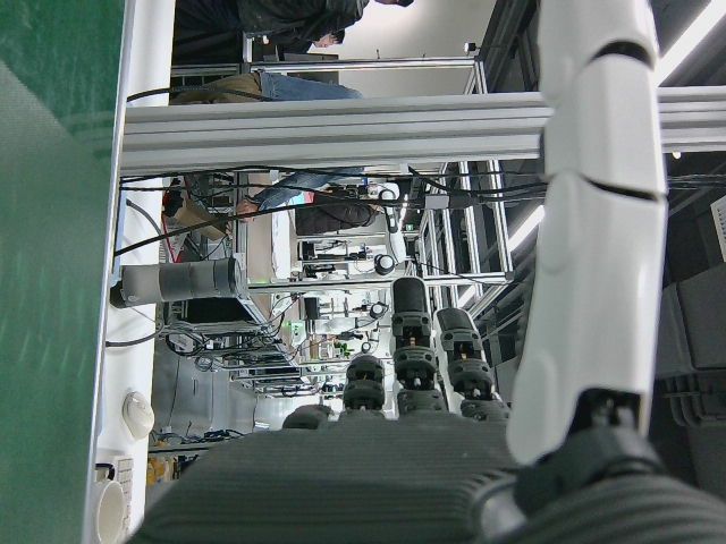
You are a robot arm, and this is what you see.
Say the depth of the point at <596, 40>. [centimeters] Around 11.1 cm.
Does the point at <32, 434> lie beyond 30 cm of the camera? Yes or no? No.
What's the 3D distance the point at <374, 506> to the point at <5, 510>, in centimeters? ~20.4 cm
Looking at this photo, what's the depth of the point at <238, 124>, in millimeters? 495 mm, roughly.
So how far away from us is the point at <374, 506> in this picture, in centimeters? Close to 8.9 cm.
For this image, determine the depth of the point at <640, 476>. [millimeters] The camera is 78 mm from the point at <640, 476>.
